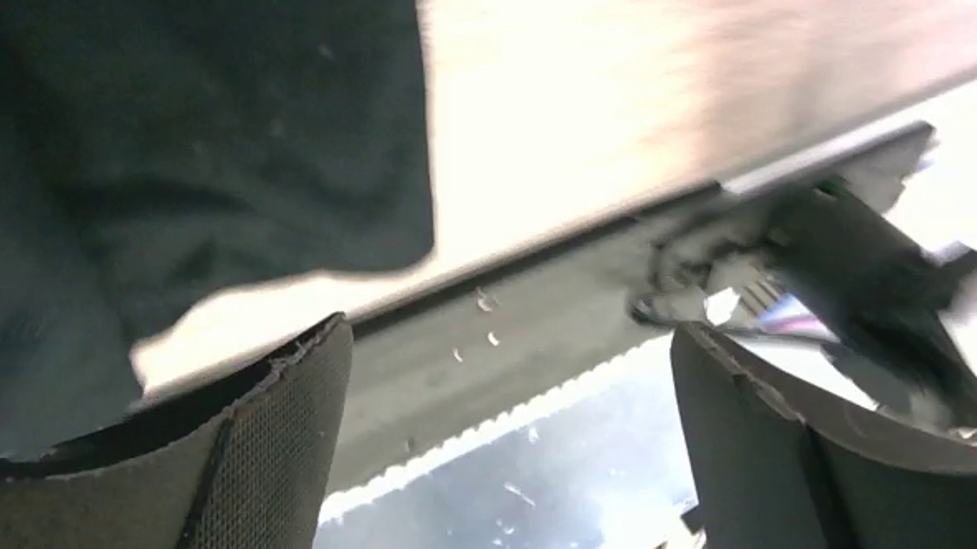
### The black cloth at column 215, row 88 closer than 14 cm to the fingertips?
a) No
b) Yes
b

